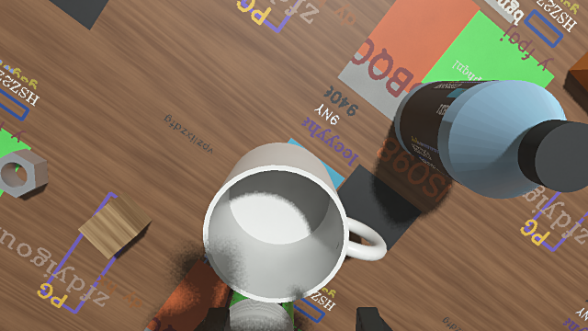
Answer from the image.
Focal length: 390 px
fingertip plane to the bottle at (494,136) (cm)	6.6
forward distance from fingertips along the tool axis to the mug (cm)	18.9
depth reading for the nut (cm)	30.7
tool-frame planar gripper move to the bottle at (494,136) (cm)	9.8 to the right and 5.8 up
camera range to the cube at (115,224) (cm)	30.1
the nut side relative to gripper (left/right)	left
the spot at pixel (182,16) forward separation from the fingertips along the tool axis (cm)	19.8
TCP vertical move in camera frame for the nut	up
